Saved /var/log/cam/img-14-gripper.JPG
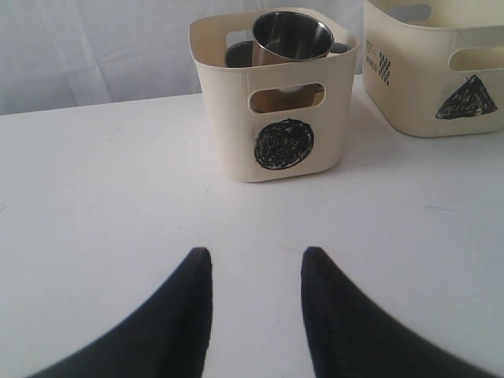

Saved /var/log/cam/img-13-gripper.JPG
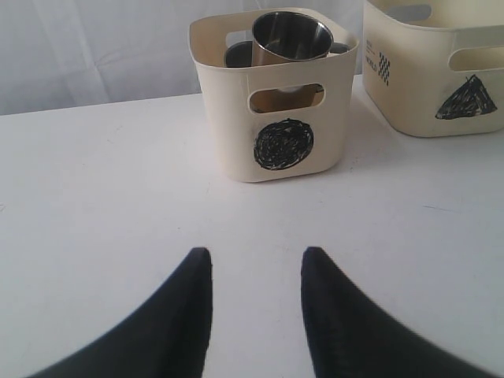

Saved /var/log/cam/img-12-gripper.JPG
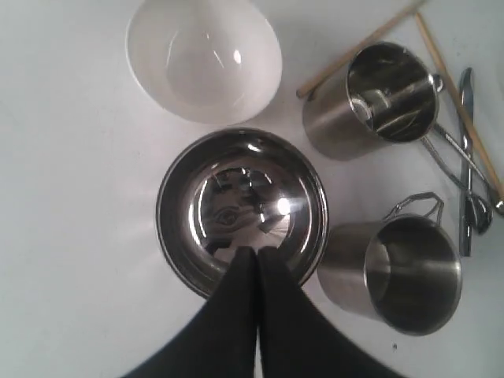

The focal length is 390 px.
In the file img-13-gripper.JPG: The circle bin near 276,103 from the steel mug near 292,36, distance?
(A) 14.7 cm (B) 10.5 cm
(A) 14.7 cm
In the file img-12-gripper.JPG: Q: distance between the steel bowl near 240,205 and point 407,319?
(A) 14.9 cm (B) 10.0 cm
(A) 14.9 cm
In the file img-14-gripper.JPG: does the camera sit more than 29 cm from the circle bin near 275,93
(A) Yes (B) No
(A) Yes
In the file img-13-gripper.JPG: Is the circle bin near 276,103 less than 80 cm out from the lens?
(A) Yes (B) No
(A) Yes
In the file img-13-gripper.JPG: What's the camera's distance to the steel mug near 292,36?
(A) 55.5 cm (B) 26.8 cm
(A) 55.5 cm
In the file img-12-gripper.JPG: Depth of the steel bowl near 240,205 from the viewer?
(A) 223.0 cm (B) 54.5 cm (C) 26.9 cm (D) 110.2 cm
(C) 26.9 cm
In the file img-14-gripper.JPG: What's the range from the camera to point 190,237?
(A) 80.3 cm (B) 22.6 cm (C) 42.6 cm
(C) 42.6 cm
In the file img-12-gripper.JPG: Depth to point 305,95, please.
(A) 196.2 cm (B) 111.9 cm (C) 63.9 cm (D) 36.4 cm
(D) 36.4 cm
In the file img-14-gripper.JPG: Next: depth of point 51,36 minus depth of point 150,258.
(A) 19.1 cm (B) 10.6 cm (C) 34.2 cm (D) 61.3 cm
(C) 34.2 cm
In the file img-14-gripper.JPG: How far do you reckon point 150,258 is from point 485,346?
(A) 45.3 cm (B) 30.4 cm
(B) 30.4 cm
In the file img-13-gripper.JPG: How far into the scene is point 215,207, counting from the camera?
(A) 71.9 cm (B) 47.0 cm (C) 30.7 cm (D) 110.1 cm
(B) 47.0 cm
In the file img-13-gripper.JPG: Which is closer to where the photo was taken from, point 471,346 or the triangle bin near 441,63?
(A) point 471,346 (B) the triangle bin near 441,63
(A) point 471,346
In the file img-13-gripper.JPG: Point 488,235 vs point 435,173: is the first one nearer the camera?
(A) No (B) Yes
(B) Yes
